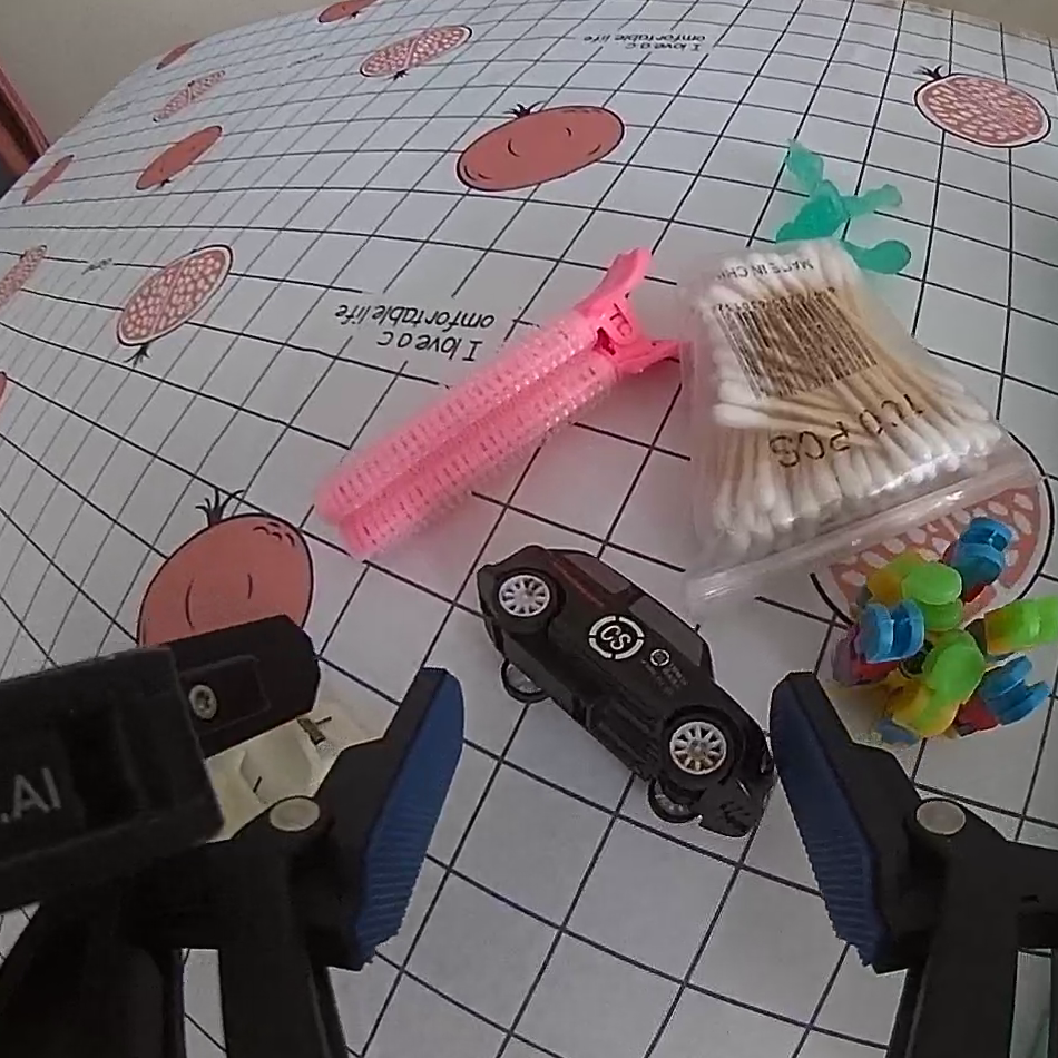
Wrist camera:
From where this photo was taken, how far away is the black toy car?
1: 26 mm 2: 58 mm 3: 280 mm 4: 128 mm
4
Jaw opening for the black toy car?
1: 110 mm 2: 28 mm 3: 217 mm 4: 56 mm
2
